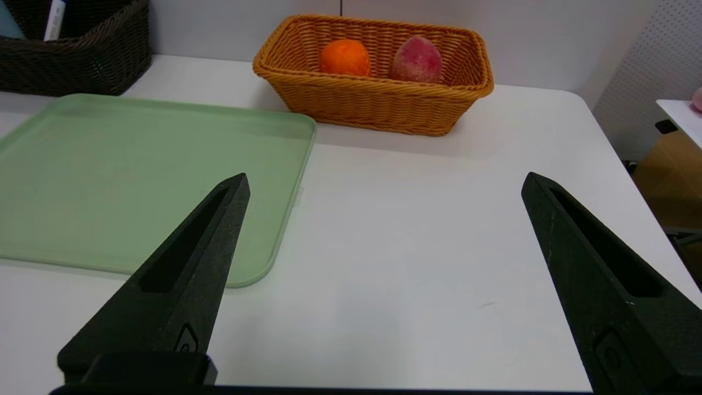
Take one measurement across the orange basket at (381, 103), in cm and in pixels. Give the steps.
Physical span ≈ 28.8 cm
Edge pixels: (253, 64), (493, 86)
Apparent span = √((493 - 253)² + (86 - 64)²) = 241 px
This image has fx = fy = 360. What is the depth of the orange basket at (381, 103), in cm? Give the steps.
Depth = focal length × physical span / apparent span = 360 × 28.8 / 241 = 43.0 cm
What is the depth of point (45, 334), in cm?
28.1
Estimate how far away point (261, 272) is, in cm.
32.2
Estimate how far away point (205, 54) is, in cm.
62.9
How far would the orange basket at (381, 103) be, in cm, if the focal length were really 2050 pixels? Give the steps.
Depth = focal length × physical span / apparent span = 2050 × 28.8 / 241 = 245.0 cm
